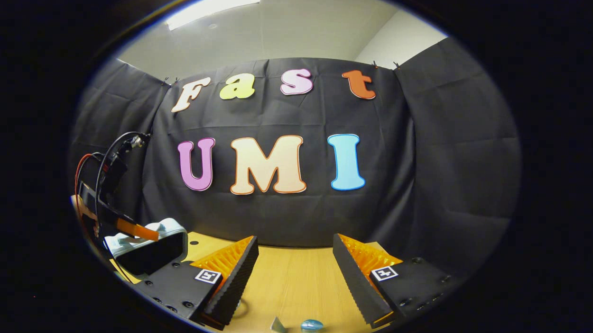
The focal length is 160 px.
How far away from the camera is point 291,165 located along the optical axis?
29.25 inches

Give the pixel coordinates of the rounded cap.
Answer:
(310, 325)

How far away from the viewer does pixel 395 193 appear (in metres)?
0.75

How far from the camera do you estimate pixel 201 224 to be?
68.7 cm

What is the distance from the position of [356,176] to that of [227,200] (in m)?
0.67

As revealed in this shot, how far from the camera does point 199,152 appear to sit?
0.71 metres

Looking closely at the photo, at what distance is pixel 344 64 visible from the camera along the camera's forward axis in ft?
2.70

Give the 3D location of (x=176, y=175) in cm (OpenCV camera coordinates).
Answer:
(-71.0, 5.7, 69.3)

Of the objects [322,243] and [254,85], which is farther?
[254,85]

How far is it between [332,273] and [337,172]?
0.54 m

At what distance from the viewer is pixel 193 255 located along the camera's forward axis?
1.513 ft

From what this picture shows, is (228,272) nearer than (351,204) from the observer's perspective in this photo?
Yes

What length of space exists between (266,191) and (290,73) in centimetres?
83.7

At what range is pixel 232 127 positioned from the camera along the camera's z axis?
737 millimetres

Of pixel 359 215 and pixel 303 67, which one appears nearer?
pixel 359 215

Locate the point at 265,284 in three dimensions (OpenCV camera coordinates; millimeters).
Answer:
(-110, 483, 381)

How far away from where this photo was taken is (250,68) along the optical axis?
816 mm

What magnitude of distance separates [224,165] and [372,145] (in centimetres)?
79.4
